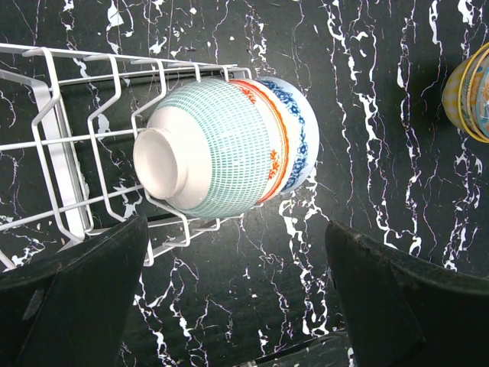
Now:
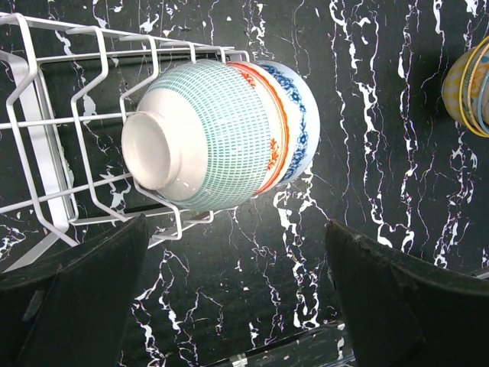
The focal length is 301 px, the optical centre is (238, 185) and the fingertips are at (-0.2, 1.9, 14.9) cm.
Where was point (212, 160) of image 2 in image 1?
[216, 171]
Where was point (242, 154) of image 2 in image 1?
[244, 165]
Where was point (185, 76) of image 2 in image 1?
[190, 95]
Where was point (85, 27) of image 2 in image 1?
[100, 55]
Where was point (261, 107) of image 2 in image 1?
[261, 121]
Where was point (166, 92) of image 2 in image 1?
[173, 109]
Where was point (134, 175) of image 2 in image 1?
[145, 186]
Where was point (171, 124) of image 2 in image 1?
[178, 138]
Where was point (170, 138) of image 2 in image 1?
[177, 152]
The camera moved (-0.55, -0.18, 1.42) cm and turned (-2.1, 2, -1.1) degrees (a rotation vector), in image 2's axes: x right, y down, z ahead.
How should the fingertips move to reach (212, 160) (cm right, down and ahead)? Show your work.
Match in image 1: (216, 171)
Lens distortion: small
Corrected for the turn = (216, 171) rotated by (2.1, -2, 1.1) degrees = (206, 159)
Disparity in x = 206 - 212 = -6 px, too small to triangulate
Depth: about 18.1 cm
Right of the camera = (x - centre x) * depth / focal length = (212 - 238) * 18.1 / 301 = -1.6 cm
Down from the camera = (y - centre y) * depth / focal length = (160 - 185) * 18.1 / 301 = -1.5 cm
Offset = (right, down, depth) - fingertips = (-1.6, -1.5, 18.1) - (-0.2, 1.9, 14.9) = (-1.4, -3.4, 3.2) cm
Would closing now pinch that exact spot? no
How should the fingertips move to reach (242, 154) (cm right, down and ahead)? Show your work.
Match in image 1: (244, 165)
Lens distortion: small
Corrected for the turn = (244, 165) rotated by (2.1, -2, 1.1) degrees = (234, 154)
Disparity in x = 234 - 242 = -8 px, too small to triangulate
Depth: about 18.6 cm
Right of the camera = (x - centre x) * depth / focal length = (242 - 238) * 18.6 / 301 = 0.2 cm
Down from the camera = (y - centre y) * depth / focal length = (154 - 185) * 18.6 / 301 = -1.9 cm
Offset = (right, down, depth) - fingertips = (0.2, -1.9, 18.6) - (-0.2, 1.9, 14.9) = (0.4, -3.8, 3.7) cm
Would closing now pinch that exact spot? no
